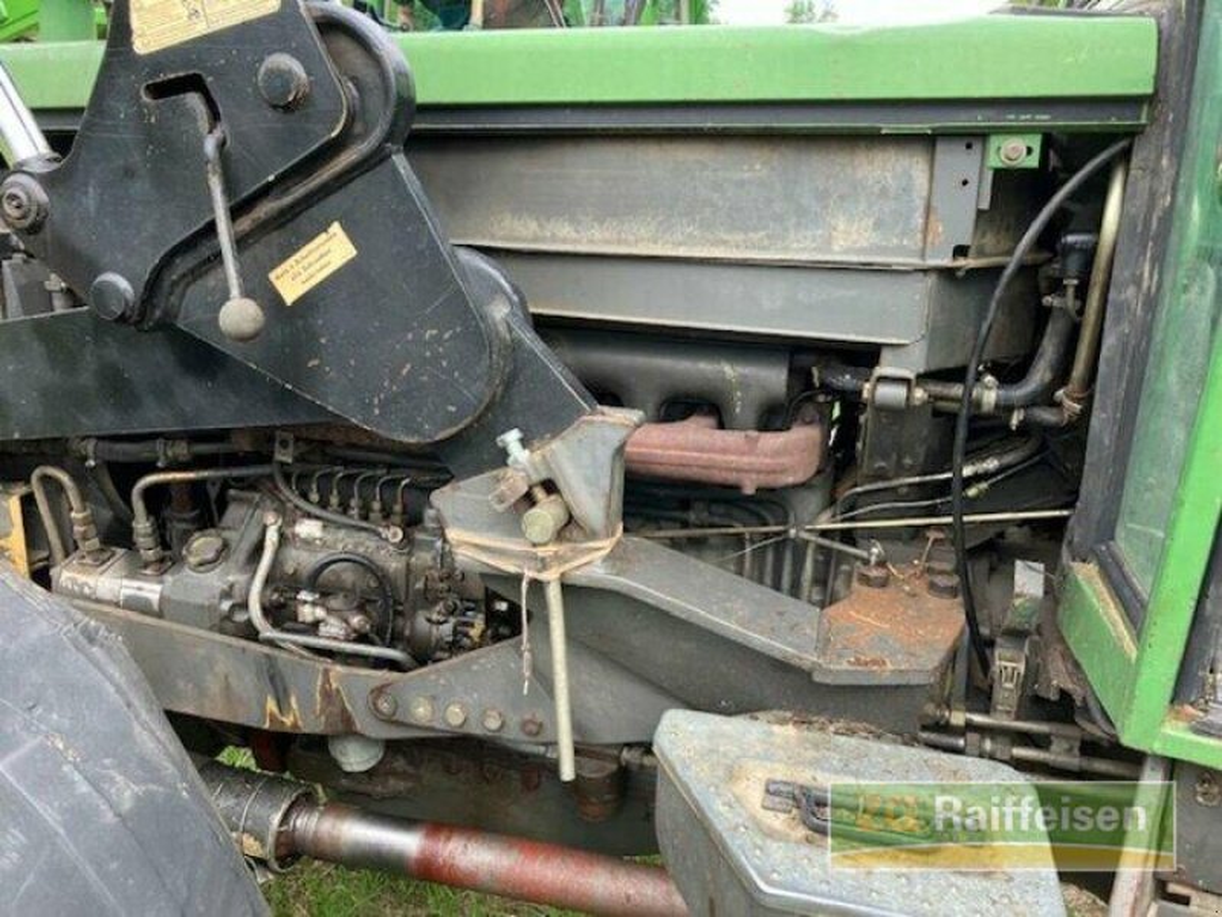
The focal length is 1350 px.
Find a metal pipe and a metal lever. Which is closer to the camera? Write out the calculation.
Metal pipe: pixel (868, 524), depth ≈ 200.4 cm
Metal lever: pixel (237, 303), depth ≈ 168.5 cm
Compare the depths: 168.5 < 200.4
Answer: metal lever
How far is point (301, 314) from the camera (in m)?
1.817
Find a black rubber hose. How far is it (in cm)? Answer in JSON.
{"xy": [973, 378], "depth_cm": 182.9}
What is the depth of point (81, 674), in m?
1.635
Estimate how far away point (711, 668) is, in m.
1.871
